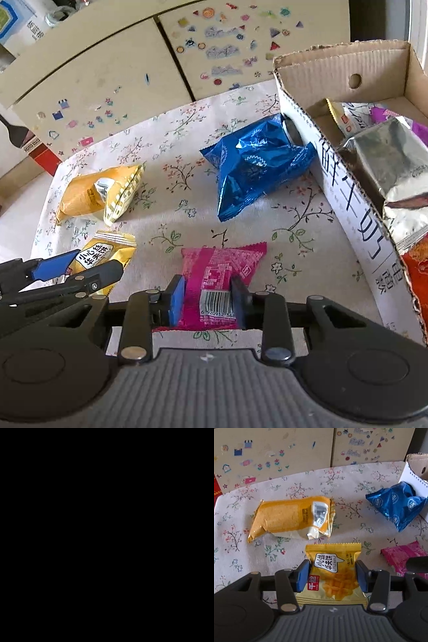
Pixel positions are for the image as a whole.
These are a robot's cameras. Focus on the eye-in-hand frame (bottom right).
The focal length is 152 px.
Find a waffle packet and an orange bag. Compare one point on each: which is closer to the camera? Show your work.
Waffle packet: at (333, 571), depth ≈ 12.6 cm
Orange bag: at (292, 517), depth ≈ 18.0 cm
Depths: 12.6 < 18.0
Closer to the camera: waffle packet
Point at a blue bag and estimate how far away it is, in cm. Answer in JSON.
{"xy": [395, 504], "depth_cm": 21.9}
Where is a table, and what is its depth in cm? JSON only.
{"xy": [239, 545], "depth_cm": 19.1}
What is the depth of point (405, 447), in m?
0.381
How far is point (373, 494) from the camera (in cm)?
25.0
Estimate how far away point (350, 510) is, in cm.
25.4
